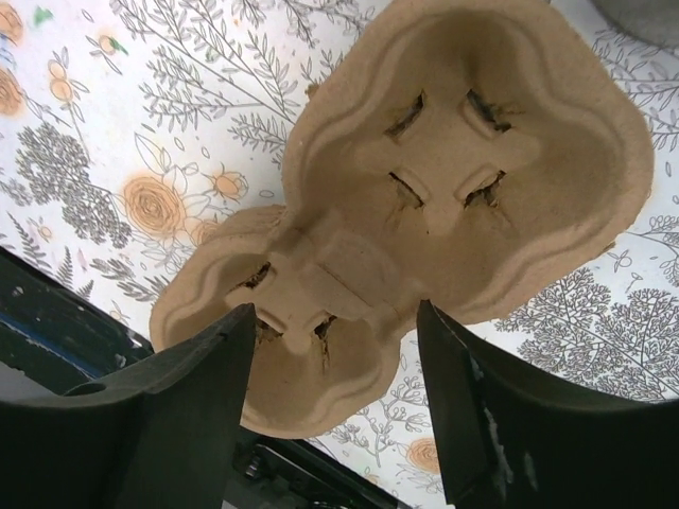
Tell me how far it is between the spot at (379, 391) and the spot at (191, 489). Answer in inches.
The distance is about 4.5 inches.
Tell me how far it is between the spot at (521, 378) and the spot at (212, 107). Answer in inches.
The distance is about 7.6 inches.
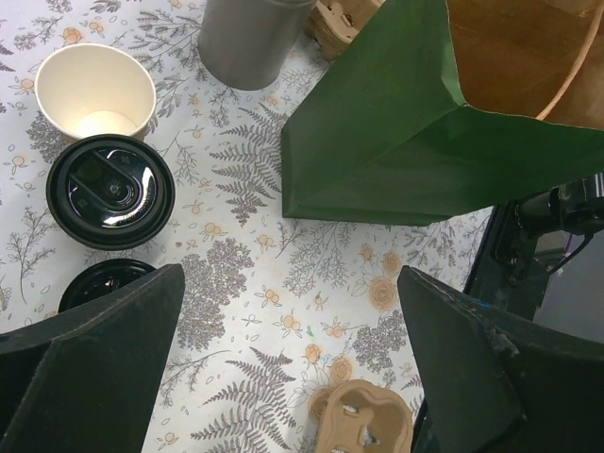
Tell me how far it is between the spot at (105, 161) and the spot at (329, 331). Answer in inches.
The distance is about 11.3 inches.
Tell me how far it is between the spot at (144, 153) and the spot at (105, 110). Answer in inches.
The distance is about 5.4 inches.
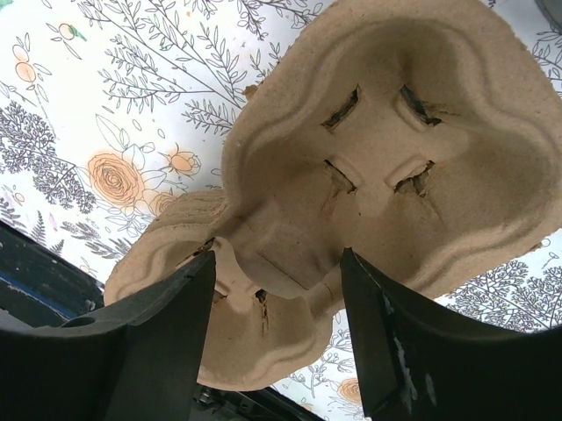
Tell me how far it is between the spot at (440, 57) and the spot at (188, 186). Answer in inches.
The distance is about 6.3 inches.
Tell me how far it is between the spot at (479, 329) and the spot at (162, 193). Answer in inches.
The distance is about 7.9 inches.
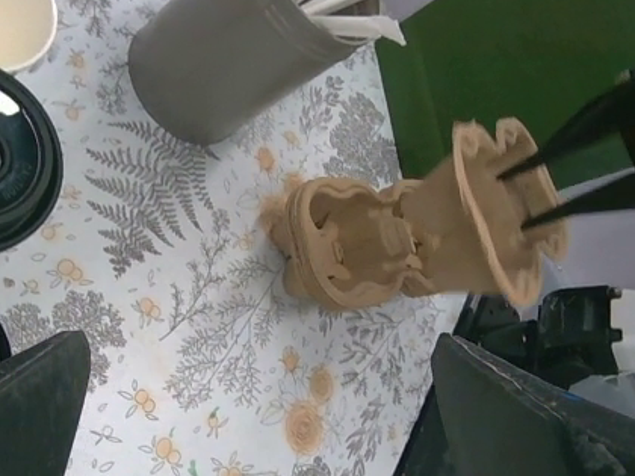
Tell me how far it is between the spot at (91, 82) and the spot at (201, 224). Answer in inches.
The distance is about 5.0 inches.
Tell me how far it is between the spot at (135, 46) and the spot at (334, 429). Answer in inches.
The distance is about 13.4 inches.
